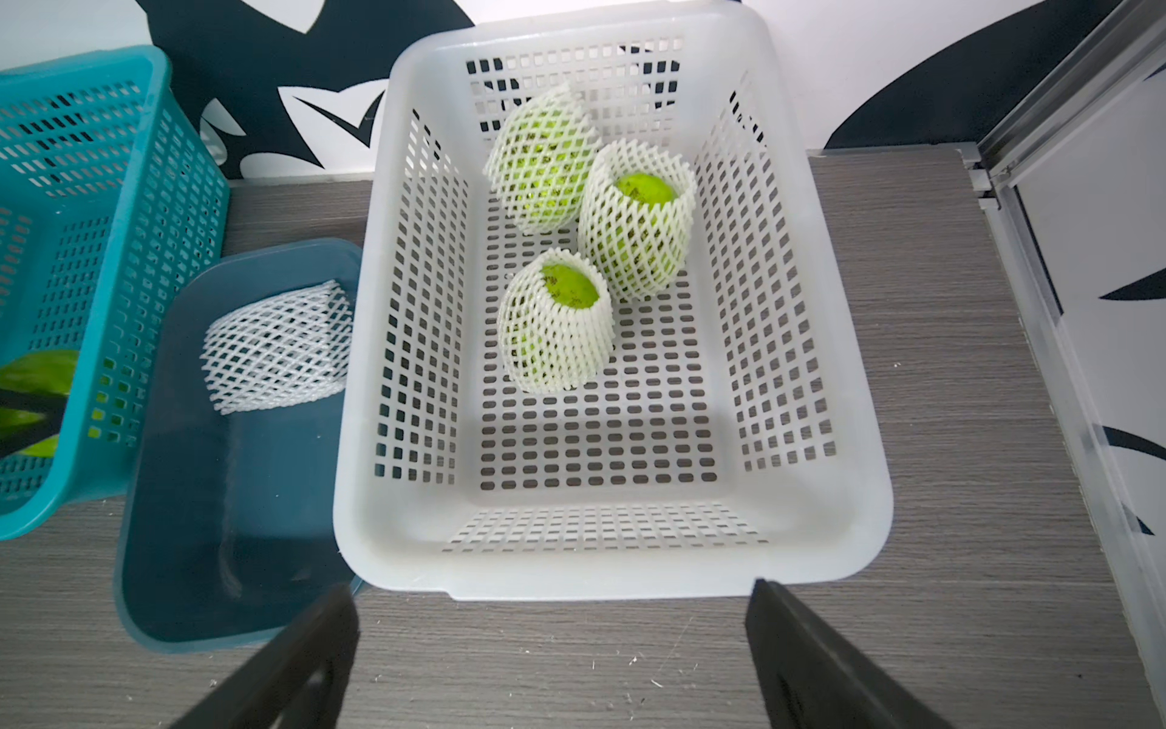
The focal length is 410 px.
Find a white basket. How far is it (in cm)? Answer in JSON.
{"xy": [694, 477], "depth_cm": 28.6}
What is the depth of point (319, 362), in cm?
30.1
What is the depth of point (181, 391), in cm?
28.7
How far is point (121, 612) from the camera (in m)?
0.234
